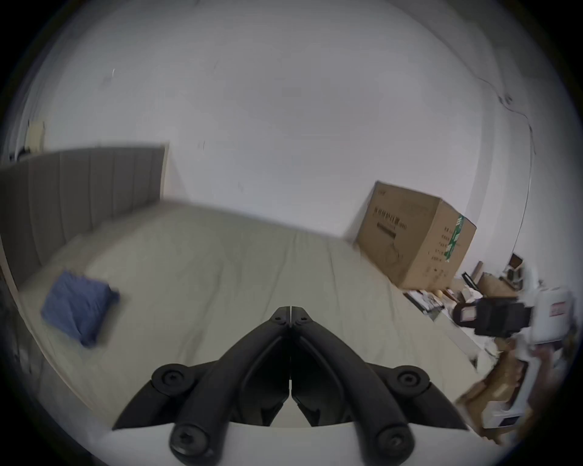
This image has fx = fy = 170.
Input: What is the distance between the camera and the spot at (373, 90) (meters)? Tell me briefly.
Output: The spot at (373, 90) is at a depth of 0.857m.
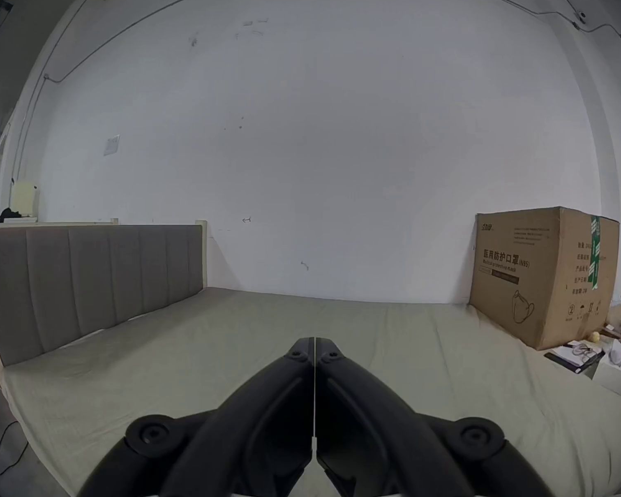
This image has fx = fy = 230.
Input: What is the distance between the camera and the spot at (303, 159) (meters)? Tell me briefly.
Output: The spot at (303, 159) is at a depth of 1.175m.
